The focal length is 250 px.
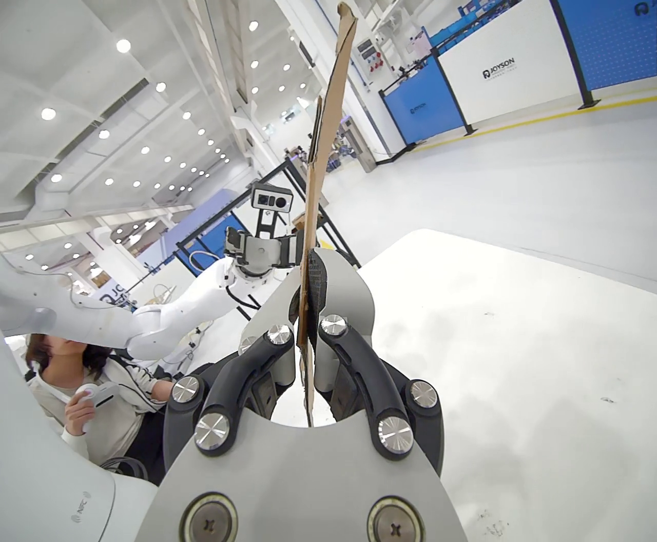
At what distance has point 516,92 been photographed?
227.0 cm

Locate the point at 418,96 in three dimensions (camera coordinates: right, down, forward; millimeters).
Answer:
(1418, -2296, 3306)

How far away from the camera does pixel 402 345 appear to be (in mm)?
433

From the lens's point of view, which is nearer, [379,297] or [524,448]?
[524,448]

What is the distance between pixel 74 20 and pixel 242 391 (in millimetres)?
3958

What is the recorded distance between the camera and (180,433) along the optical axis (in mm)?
61

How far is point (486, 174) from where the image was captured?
6.635ft

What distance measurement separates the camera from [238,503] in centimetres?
4.6

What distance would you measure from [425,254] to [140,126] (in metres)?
5.045

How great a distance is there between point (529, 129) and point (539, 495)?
3044 millimetres

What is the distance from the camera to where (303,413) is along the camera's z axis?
44.9 centimetres

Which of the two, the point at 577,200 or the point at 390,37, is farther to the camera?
the point at 390,37

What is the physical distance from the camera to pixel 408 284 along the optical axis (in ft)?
1.817

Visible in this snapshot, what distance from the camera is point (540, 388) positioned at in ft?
0.845

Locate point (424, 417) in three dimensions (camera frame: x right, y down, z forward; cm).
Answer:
(2.9, 4.3, 6.5)

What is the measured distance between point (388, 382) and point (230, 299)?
41.2 cm

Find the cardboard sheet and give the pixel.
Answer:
(322, 143)
